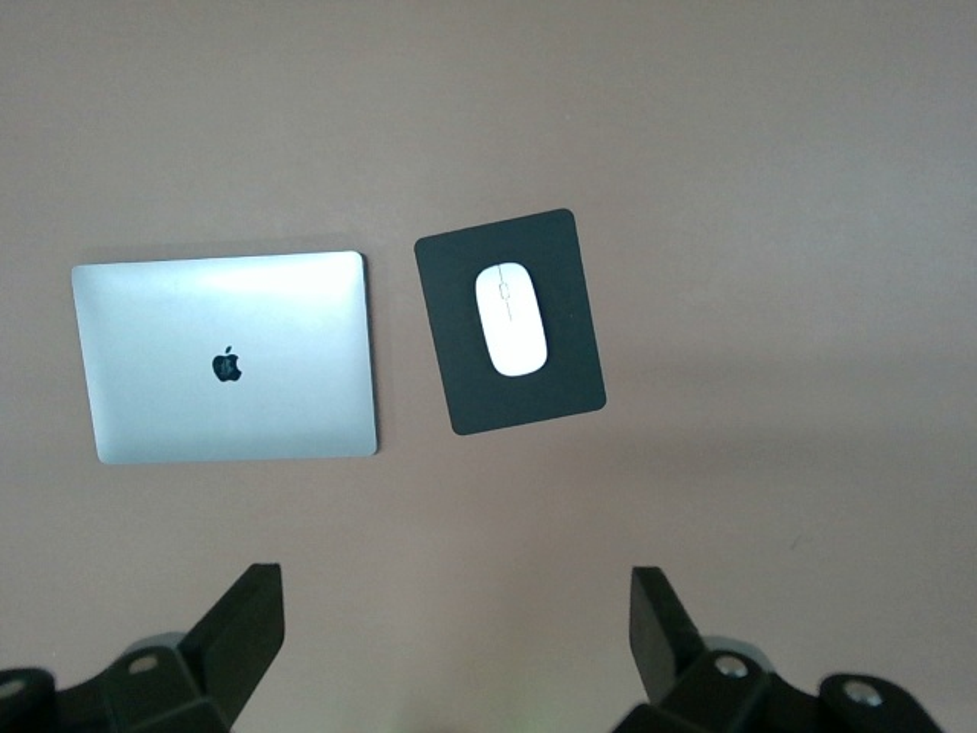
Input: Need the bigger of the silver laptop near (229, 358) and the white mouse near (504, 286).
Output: The silver laptop
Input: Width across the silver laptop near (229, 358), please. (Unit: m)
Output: 0.212 metres
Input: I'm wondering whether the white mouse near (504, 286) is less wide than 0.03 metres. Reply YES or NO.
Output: NO
